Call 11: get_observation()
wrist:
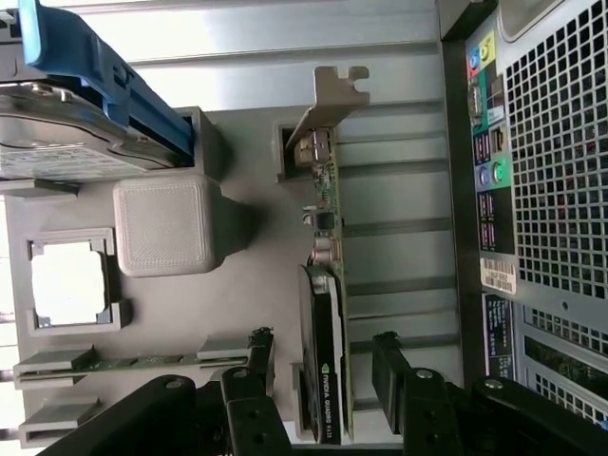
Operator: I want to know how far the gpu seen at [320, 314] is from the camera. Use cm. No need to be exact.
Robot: about 17 centimeters
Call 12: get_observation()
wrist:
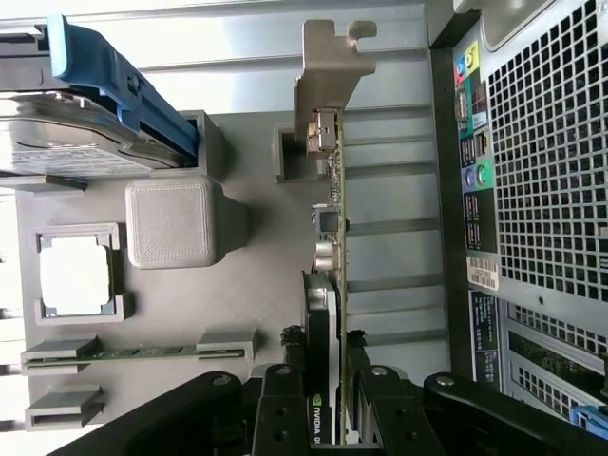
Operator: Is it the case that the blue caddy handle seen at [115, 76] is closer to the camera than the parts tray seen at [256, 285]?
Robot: yes
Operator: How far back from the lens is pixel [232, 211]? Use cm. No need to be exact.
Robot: about 17 centimeters
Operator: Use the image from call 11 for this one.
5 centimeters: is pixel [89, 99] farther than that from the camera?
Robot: yes
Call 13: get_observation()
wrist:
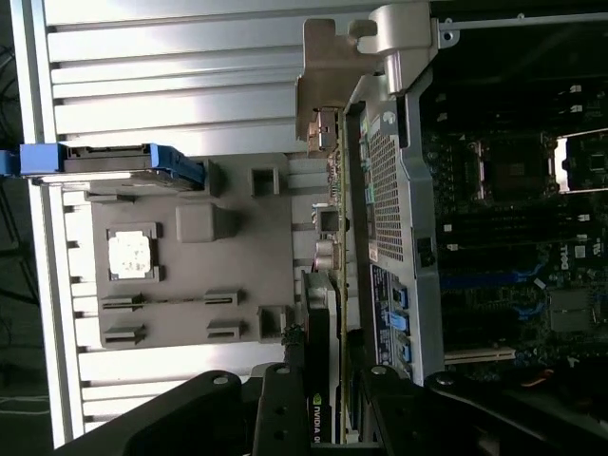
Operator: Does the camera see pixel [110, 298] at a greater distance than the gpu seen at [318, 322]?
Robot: yes
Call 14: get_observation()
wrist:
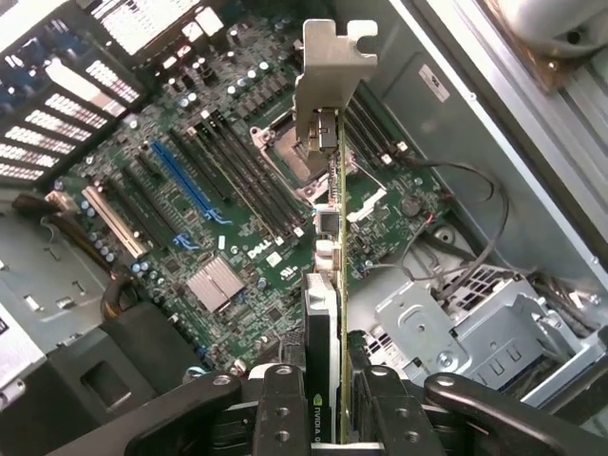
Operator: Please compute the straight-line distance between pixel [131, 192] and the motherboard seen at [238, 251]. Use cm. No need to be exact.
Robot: about 13 centimeters
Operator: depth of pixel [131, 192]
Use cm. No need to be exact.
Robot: about 39 centimeters
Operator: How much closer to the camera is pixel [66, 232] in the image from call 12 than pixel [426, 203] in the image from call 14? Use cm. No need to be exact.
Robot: 15 centimeters
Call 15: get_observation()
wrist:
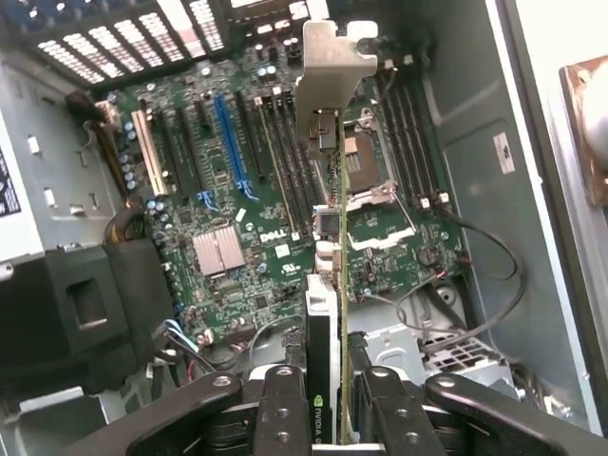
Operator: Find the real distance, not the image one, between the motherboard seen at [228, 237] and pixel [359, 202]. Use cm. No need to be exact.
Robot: about 14 centimeters
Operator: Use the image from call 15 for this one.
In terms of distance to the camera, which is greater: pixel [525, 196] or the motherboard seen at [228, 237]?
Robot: the motherboard seen at [228, 237]
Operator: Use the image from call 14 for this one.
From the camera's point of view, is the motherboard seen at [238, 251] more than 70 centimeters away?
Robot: no
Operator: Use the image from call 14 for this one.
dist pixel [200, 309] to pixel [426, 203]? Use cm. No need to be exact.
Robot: about 26 centimeters
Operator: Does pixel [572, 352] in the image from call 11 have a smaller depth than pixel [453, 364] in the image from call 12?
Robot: yes
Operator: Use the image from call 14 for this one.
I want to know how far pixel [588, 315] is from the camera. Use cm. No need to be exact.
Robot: about 29 centimeters
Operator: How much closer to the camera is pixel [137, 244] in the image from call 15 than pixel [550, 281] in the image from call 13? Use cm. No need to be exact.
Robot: 8 centimeters
